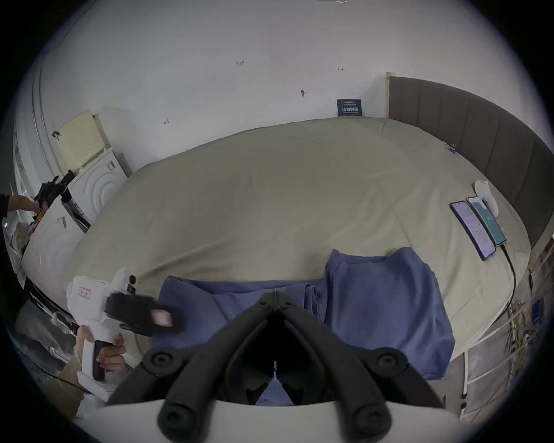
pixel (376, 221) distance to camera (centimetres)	26.7
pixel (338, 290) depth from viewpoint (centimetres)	18.9
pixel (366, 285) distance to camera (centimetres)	18.3
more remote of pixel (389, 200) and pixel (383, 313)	pixel (389, 200)
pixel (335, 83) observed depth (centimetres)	75.3
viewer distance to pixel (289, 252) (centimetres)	26.1
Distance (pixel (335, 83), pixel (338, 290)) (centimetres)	115.3
